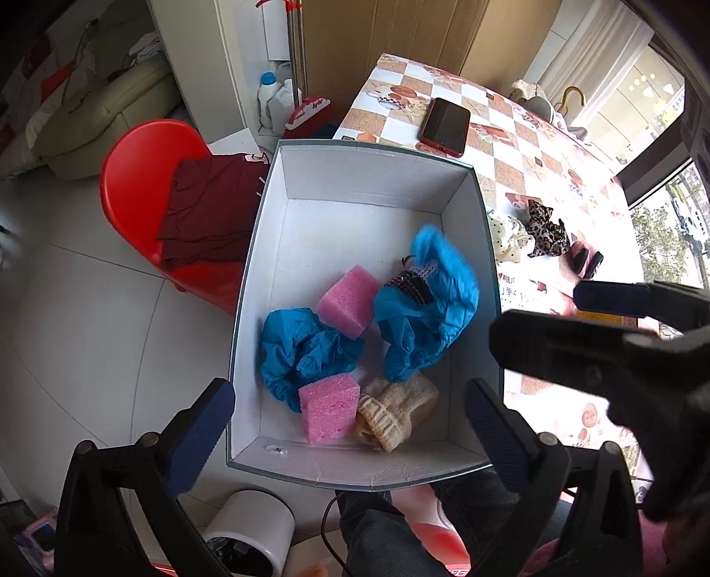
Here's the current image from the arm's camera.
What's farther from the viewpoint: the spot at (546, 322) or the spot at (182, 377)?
Probably the spot at (182, 377).
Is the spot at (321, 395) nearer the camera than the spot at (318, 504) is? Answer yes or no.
Yes.
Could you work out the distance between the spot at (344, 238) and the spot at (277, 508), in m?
Close to 0.777m.
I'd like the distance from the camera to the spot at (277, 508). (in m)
The camera is 0.619m from the spot at (277, 508).
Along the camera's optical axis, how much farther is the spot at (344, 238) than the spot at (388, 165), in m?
by 0.050m
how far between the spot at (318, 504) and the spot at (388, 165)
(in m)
Close to 0.899m.
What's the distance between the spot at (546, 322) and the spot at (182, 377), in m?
I'd say 0.964m.
